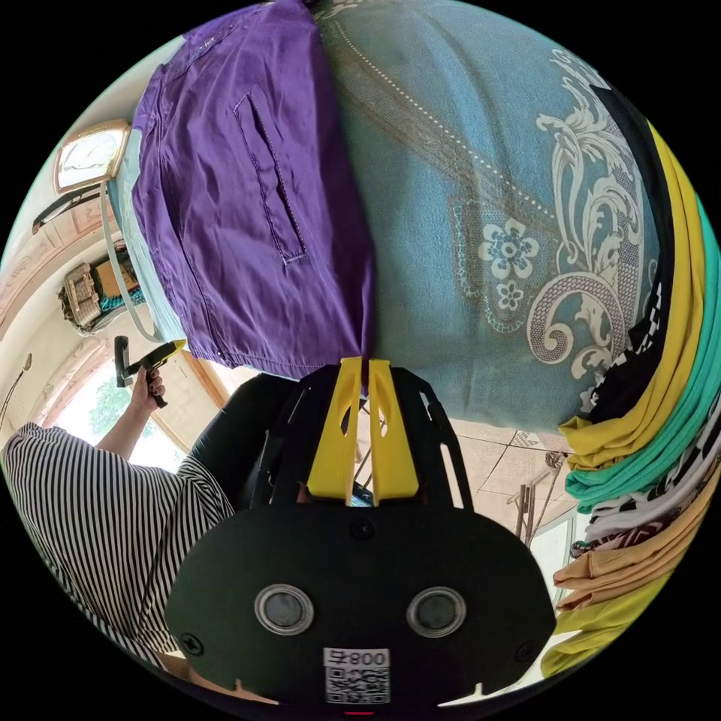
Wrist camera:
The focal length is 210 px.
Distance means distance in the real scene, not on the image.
how far the point at <212, 230> from the point at <489, 494>
=> Estimated: 204.1 cm.
Find the distance between the point at <212, 230> and the camera.
=> Looks like 20.0 cm.
Measure how far the point at <446, 251> and the point at <456, 239> are from each other.
=> Roughly 1.1 cm.
